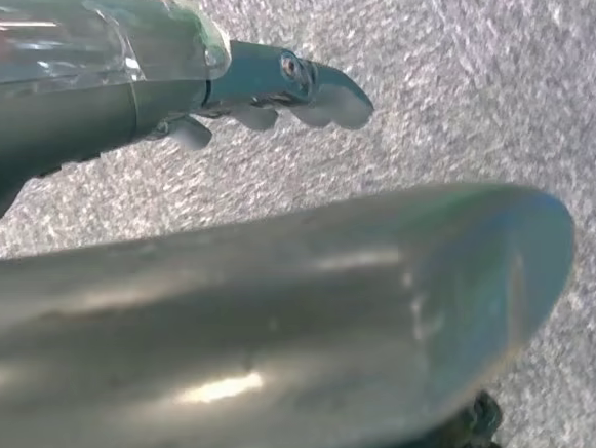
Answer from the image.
### In this photo, does the surface at [584, 413] lie less than 7 inches from the point the shot was taken from? Answer yes or no.
no

### what is distance between the grey carpeted floor at [498, 79] and the surface at [584, 413]
About 13.4 inches.

### Checking: how far is the grey carpeted floor at [498, 79] from my camera right now?
Maybe 18.2 inches.

### how far is it the surface at [574, 364] to the surface at [196, 179]
Looks like 17.2 inches.

### Estimate the true distance between the surface at [410, 88] and the surface at [368, 25].
Somewhere around 3.3 inches.

### Depth to the surface at [368, 25], please.
That's 18.9 inches.

